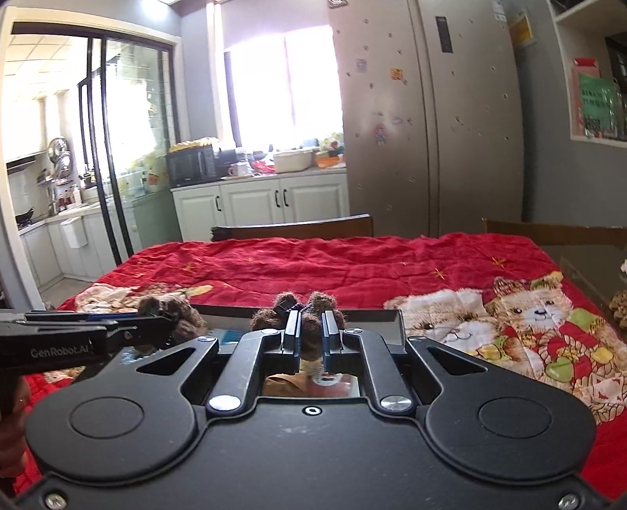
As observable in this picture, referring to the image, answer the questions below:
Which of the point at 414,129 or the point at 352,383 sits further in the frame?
the point at 414,129

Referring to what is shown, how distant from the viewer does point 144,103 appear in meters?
1.844

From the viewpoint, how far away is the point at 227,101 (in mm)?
2161

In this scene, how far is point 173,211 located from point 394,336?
2.319 m

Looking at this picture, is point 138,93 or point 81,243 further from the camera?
point 81,243

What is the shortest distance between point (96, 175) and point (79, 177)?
7.139ft

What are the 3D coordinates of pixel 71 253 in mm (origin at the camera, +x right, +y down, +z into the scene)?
(-2674, 67, 2439)

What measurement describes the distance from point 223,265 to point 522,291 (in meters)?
0.519

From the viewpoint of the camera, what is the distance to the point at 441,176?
1.243 meters

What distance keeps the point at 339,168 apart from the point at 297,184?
28.1 centimetres

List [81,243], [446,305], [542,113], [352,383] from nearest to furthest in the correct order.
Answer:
[352,383] → [446,305] → [542,113] → [81,243]

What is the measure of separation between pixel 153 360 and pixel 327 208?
1.753m

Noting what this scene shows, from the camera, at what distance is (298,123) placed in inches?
83.49

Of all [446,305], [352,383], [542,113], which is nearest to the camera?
[352,383]

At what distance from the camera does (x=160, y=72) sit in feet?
6.281

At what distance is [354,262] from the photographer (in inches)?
20.28

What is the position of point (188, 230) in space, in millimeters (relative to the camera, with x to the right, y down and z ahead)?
(-956, -133, 2132)

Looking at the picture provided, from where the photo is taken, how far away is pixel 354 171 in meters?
1.339

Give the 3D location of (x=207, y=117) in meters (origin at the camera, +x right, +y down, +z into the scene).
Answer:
(-0.870, -1.081, 2.153)

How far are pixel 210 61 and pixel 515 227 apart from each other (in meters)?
2.440

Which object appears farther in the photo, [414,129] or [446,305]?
[414,129]

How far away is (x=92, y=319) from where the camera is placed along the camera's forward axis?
163 millimetres

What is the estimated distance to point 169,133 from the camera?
2122 millimetres
